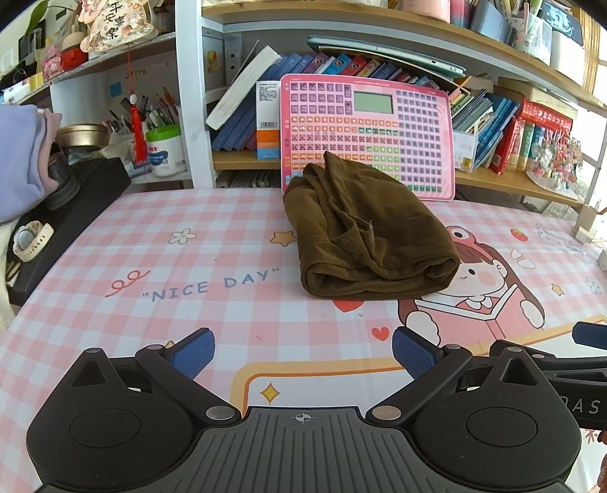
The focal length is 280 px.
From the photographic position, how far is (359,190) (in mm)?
335

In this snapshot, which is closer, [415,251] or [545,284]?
[415,251]

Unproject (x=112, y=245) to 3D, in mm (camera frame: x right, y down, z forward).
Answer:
(-278, -24, 344)

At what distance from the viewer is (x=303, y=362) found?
22.2 centimetres

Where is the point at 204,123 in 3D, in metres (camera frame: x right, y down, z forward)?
(-0.165, -0.229, 0.409)

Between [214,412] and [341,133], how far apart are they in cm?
44.4

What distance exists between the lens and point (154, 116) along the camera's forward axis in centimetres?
52.4

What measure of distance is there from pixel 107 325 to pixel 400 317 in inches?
11.62

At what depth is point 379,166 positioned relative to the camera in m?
0.44

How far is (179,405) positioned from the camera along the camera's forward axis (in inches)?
2.50

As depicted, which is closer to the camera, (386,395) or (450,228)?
(386,395)

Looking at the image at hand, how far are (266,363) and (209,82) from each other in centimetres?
55.7

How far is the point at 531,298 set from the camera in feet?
0.90

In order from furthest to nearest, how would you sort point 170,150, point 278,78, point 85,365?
1. point 170,150
2. point 278,78
3. point 85,365

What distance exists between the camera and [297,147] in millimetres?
422

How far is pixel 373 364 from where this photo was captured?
220 mm

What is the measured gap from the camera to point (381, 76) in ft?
1.40

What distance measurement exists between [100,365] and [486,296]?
347mm

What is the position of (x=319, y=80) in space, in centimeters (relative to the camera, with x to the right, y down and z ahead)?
(2.5, -29.8, 39.9)

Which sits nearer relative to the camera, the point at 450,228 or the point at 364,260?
the point at 364,260

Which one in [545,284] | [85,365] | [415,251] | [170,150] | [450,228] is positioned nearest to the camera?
[85,365]

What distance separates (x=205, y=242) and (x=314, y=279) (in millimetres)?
166

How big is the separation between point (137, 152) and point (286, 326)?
456 mm
